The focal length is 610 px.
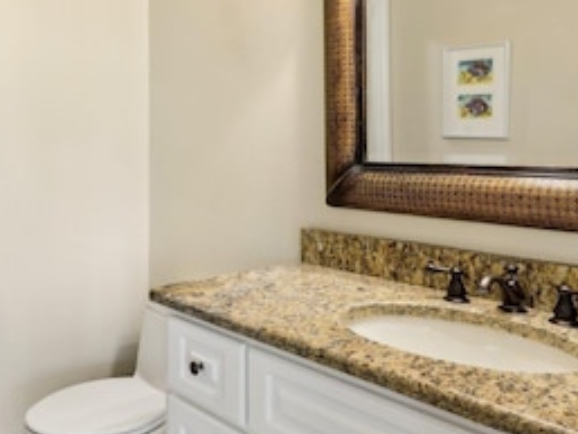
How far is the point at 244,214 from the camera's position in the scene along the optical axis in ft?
6.95

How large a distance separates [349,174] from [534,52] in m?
0.54

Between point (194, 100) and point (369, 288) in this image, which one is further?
point (194, 100)

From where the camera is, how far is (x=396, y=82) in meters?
1.70

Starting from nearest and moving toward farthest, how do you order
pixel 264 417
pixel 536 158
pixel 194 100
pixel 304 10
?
pixel 264 417
pixel 536 158
pixel 304 10
pixel 194 100

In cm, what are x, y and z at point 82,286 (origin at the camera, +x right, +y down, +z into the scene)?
(-82, 27, 230)

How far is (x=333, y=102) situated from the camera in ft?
5.85

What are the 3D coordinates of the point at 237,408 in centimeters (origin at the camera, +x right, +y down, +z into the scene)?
(-12, 39, 130)

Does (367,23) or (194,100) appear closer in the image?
(367,23)

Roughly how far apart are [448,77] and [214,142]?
34.8 inches

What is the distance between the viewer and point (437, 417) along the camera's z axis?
100 centimetres

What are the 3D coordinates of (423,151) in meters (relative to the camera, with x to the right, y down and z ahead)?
(0.33, -0.18, 1.67)

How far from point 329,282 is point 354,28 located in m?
0.71

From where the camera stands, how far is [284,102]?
195cm

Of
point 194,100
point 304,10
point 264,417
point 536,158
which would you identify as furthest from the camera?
point 194,100

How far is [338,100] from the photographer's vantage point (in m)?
1.77

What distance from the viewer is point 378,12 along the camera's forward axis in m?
1.71

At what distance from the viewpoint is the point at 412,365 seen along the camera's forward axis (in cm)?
106

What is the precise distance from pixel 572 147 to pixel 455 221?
1.02ft

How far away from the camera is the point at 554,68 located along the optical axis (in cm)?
144

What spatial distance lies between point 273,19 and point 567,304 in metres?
1.16

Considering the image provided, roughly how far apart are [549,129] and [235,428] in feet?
3.06

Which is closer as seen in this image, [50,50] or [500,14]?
[500,14]
